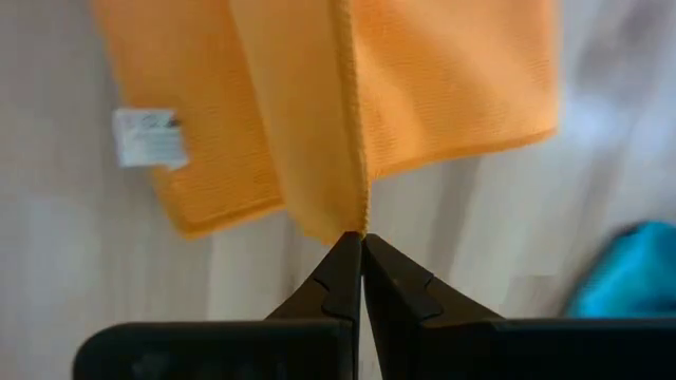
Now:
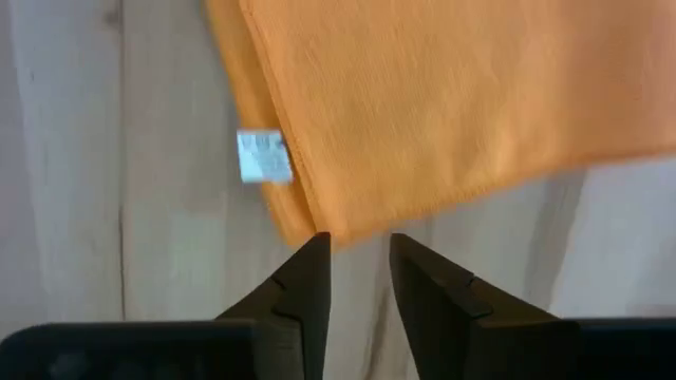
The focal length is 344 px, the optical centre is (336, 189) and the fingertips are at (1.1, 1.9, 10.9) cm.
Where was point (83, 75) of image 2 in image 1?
out of view
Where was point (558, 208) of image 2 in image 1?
[455, 190]
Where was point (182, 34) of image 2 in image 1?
out of view
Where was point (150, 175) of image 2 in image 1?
out of view
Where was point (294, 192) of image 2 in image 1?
[189, 177]
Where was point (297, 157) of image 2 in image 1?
[193, 138]
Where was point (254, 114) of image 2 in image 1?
[142, 91]
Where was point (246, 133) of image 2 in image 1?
[130, 111]
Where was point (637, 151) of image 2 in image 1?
[506, 142]
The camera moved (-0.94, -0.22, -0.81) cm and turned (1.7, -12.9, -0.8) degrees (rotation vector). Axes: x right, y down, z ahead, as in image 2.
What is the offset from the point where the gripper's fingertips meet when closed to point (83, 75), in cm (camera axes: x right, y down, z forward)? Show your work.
In image 1: out of view, so can't triangulate
Depth by eye ~ 14.6 cm
Right of the camera ~ -10.9 cm
Down from the camera ~ -4.9 cm
Offset = (right, down, depth) - fingertips = (-10.9, -4.9, 14.6) - (1.1, 1.9, 10.9) = (-12.0, -6.8, 3.7) cm
Is that point where the fingertips would close? no
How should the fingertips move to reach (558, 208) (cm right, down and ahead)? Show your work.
In image 1: (455, 190)
Lens distortion: small
Corrected for the turn = (455, 190) rotated by (-1.7, 12.9, 0.8) degrees = (551, 203)
Disparity in x = 551 - 558 = -7 px, too small to triangulate
Depth by eye ~ 16.9 cm
Right of the camera = (x - centre x) * depth / focal length = (558 - 336) * 16.9 / 344 = 10.9 cm
Down from the camera = (y - centre y) * depth / focal length = (208 - 189) * 16.9 / 344 = 0.9 cm
Offset = (right, down, depth) - fingertips = (10.9, 0.9, 16.9) - (1.1, 1.9, 10.9) = (9.8, -1.0, 6.0) cm
Is that point where the fingertips would close? no
